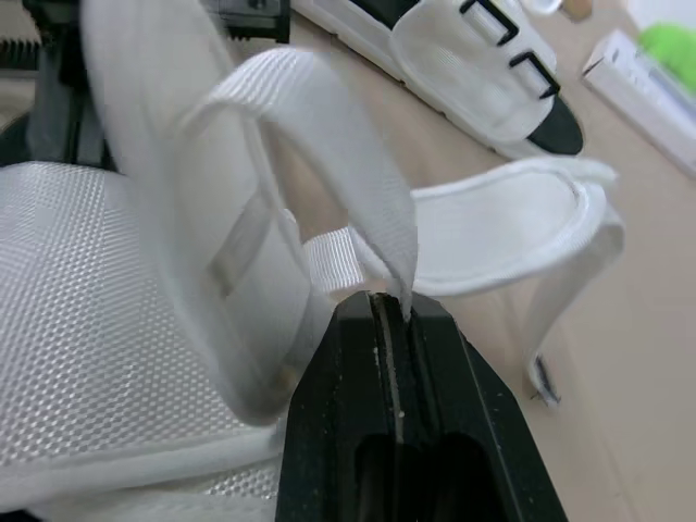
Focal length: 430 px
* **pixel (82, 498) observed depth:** 7.2 cm
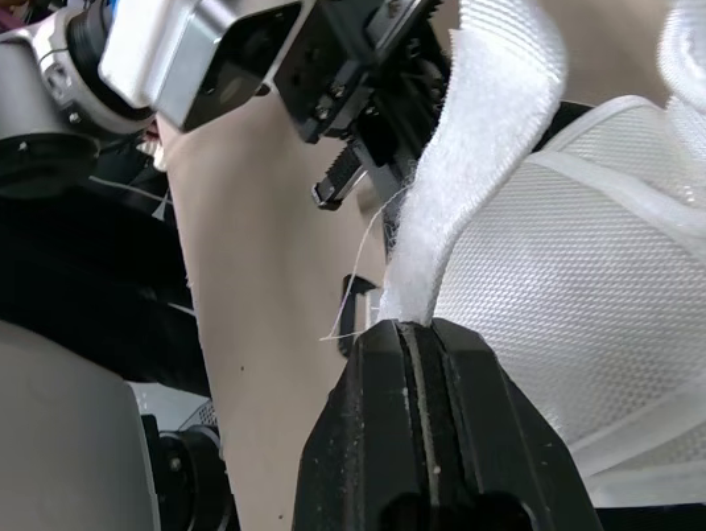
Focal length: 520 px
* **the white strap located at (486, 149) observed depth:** 8.2 cm
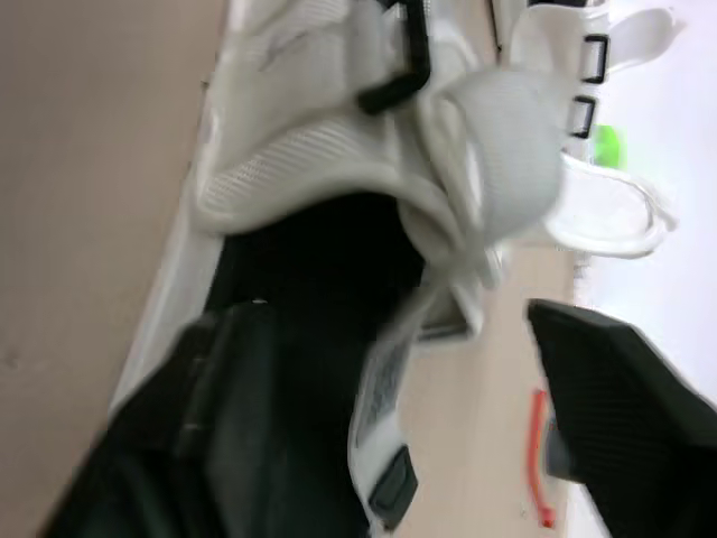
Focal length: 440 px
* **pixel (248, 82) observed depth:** 11.2 cm
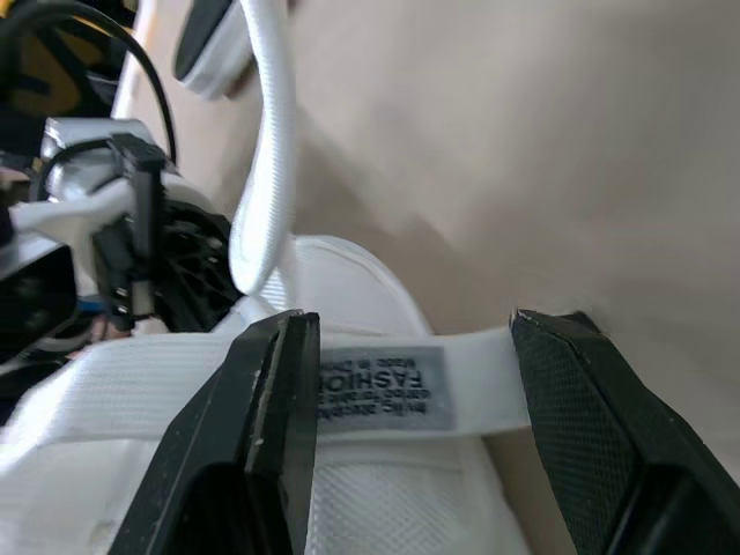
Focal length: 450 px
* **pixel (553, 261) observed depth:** 11.3 cm
